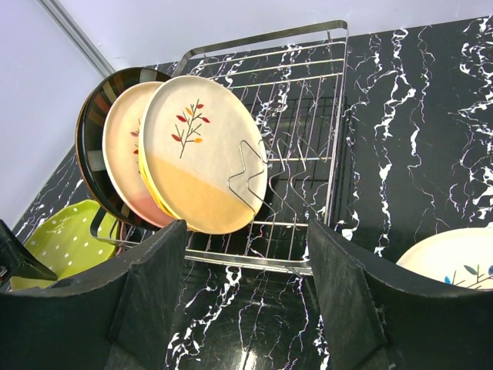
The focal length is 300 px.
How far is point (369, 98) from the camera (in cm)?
51.0
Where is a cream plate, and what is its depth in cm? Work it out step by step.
Position in the image: (122, 126)
Opposite edges: (130, 87), (140, 217)
Apparent size = √((140 − 130)² + (217 − 87)²) = 130 px
Physical size ≈ 16.4 cm
Distance = focal length × physical size ÷ apparent size = 300 × 16.4 ÷ 130 = 37.8 cm
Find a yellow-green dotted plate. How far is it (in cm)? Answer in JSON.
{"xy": [62, 244], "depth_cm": 51.9}
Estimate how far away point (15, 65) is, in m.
0.699
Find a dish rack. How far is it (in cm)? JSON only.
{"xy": [293, 94], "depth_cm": 57.9}
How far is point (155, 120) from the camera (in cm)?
34.2
